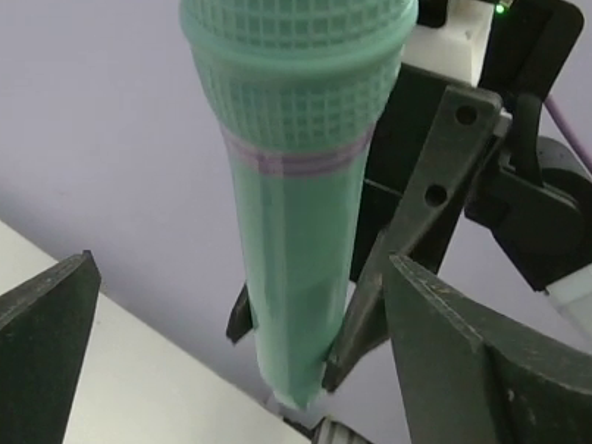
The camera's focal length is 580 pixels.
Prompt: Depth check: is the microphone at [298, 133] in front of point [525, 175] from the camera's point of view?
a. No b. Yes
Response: b. Yes

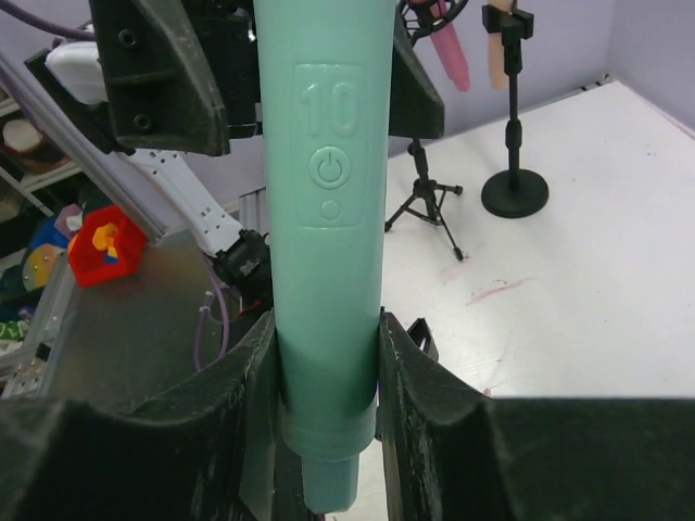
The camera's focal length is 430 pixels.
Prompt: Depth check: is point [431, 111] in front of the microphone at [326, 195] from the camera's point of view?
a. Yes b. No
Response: b. No

